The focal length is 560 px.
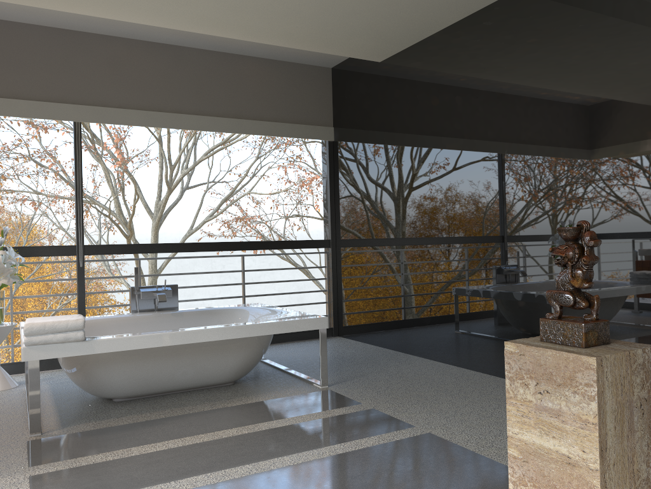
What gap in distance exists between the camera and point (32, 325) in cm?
315

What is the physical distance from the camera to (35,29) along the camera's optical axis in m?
4.89

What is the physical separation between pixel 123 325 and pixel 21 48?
2.55 m

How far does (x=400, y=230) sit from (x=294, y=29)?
6.54 feet

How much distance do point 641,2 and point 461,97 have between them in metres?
1.49

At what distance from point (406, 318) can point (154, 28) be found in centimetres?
347

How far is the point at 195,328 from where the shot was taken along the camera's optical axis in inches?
143

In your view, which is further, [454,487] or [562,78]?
[562,78]

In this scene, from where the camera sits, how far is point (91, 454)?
284 cm

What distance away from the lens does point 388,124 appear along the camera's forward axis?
17.7ft

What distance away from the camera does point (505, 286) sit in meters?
4.14

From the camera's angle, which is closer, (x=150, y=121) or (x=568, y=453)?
(x=568, y=453)

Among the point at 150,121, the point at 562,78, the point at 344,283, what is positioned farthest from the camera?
the point at 344,283

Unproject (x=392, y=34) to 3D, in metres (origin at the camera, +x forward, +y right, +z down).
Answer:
(4.76, 0.57, -1.73)

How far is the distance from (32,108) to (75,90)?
15.7 inches

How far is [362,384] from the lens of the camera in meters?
4.12

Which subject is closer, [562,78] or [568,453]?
[568,453]

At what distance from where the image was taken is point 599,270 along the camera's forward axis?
347 centimetres

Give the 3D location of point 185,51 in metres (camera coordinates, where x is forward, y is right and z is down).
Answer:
(5.52, -1.37, -1.83)

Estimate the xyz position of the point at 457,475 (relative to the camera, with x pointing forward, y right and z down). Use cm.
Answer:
(246, 58, 103)

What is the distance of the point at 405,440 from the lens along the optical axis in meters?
2.91

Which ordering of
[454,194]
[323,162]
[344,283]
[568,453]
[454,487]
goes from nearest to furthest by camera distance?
1. [568,453]
2. [454,487]
3. [454,194]
4. [344,283]
5. [323,162]

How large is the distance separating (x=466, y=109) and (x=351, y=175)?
1.78 m
